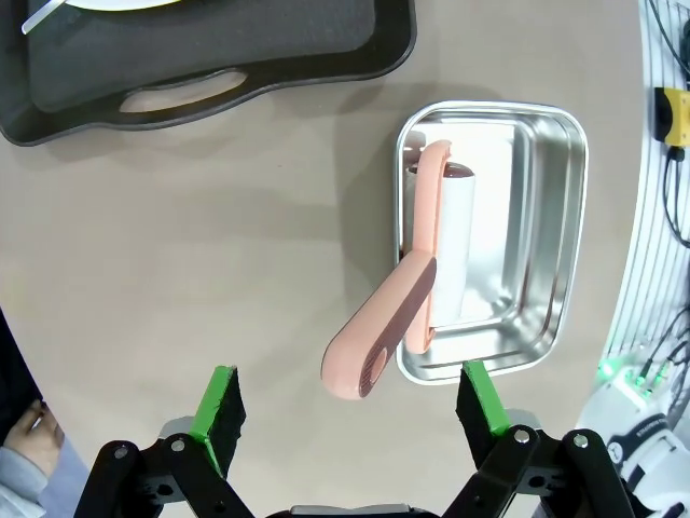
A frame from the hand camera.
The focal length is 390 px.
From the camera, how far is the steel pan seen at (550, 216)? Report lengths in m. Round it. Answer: 0.25 metres
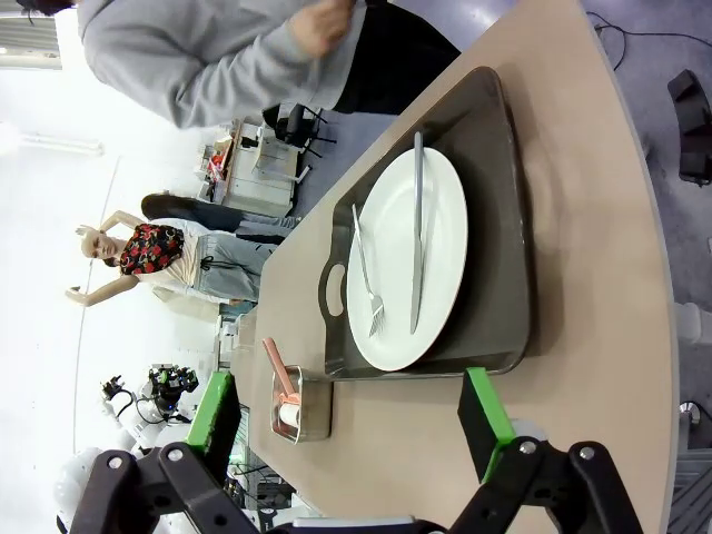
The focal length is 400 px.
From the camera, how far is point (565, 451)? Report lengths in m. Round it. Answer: 0.24 metres
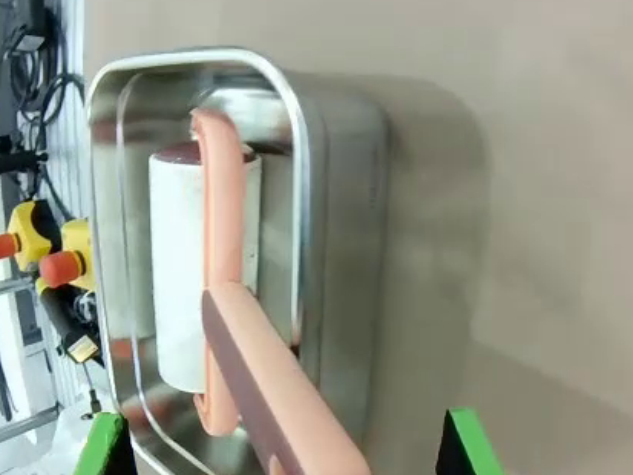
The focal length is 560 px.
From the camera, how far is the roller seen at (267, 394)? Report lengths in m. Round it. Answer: 0.13 metres
